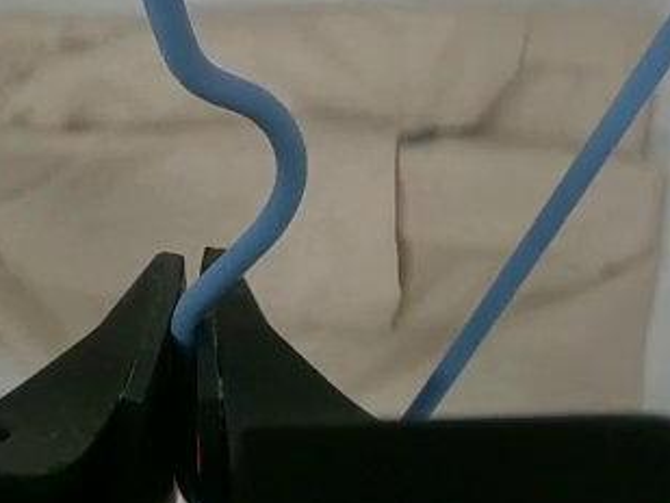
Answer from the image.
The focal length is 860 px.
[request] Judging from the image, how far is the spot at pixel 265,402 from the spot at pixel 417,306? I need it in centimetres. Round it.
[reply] 33
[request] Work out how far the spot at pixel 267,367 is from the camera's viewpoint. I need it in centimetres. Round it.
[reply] 9
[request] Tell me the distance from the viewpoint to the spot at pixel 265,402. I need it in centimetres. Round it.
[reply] 8
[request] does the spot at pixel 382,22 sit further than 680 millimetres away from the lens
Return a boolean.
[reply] False
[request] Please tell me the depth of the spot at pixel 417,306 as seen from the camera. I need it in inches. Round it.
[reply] 16
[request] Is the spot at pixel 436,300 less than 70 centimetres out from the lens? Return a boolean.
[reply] True
